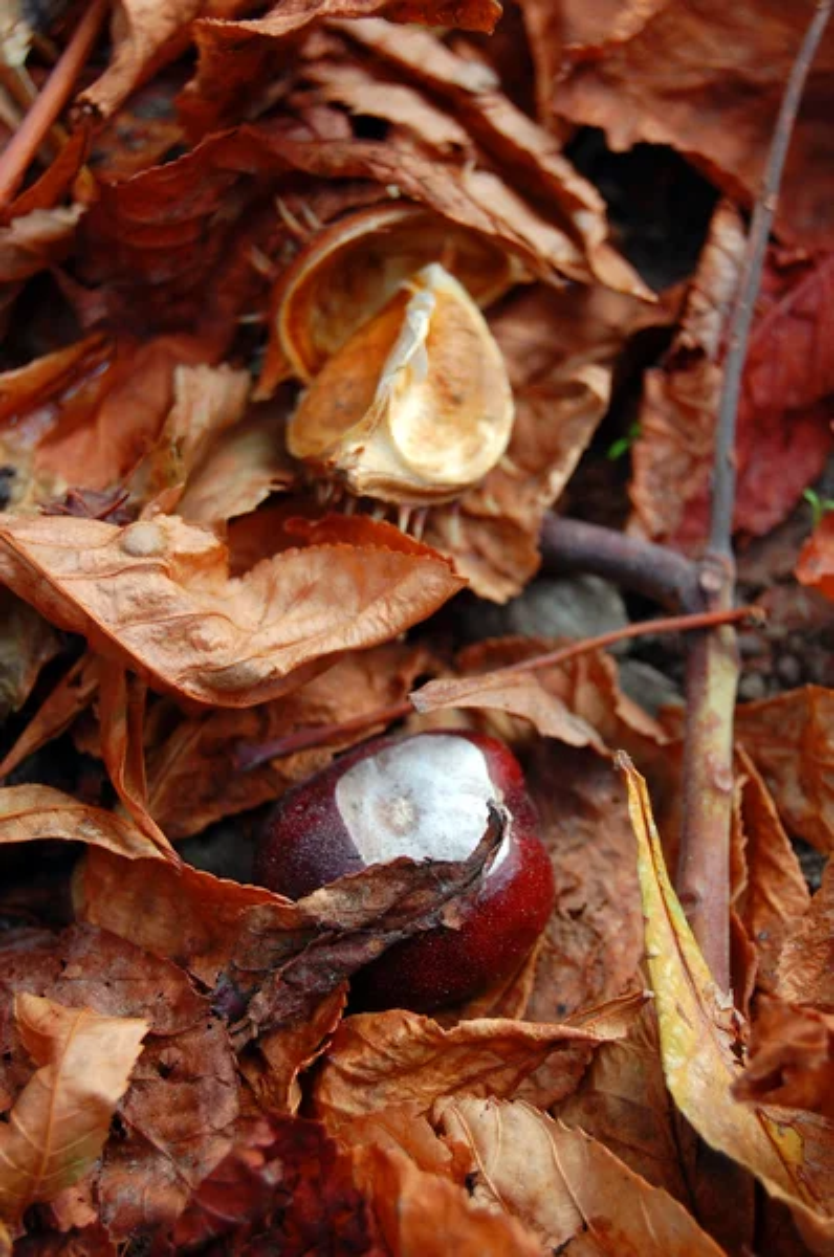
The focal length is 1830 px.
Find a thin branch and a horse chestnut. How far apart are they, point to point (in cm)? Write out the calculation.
Thin branch: at (524, 667), depth ≈ 22.3 cm
Horse chestnut: at (420, 826), depth ≈ 20.7 cm
Difference across the image ≈ 2.2 cm
Depth difference = 22.3 − 20.7 = 1.6 cm
Distance = √(difference across the image² + depth difference²) = √(2.2² + 1.6²) = 2.7 cm
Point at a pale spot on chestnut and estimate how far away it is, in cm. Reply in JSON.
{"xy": [418, 801], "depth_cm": 20.9}
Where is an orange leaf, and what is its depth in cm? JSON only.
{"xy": [441, 1061], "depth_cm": 19.5}
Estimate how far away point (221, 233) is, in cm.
22.8
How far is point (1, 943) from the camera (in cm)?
20.8
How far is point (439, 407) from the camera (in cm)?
22.7
